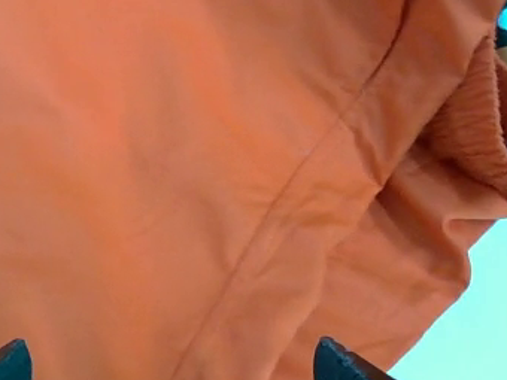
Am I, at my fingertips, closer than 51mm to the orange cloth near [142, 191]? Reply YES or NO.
NO

